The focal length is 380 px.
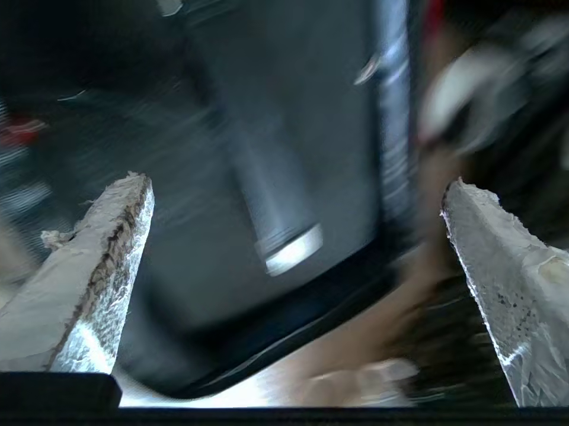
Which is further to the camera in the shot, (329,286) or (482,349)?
(482,349)

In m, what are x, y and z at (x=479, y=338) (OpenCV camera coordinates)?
(0.405, 0.261, 0.807)

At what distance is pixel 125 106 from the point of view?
15.5cm

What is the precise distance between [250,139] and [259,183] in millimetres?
27

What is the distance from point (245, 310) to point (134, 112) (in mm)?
153

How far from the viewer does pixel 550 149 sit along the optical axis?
0.520m

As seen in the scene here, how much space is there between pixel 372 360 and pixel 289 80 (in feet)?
2.143

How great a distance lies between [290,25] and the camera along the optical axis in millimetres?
171

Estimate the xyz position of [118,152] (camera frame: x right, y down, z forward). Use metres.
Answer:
(-0.072, -0.026, 0.163)

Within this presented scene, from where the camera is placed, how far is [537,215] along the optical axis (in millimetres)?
597

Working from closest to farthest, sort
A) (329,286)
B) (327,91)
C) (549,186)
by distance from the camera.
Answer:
(327,91), (329,286), (549,186)

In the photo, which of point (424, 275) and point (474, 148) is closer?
point (474, 148)

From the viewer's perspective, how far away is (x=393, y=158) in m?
0.258

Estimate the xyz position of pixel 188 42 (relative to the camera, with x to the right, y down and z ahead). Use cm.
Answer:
(-4.0, -7.0, 15.6)

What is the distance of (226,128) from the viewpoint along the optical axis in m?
0.182

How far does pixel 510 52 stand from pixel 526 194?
0.217m

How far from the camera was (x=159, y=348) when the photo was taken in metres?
0.217

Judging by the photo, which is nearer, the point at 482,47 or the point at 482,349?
the point at 482,47

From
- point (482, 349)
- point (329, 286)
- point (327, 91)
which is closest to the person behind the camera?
point (327, 91)

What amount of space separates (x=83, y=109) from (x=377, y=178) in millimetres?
184

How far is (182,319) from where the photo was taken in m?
0.231

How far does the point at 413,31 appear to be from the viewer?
21.3 centimetres

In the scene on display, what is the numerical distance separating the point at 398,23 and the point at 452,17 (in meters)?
0.251
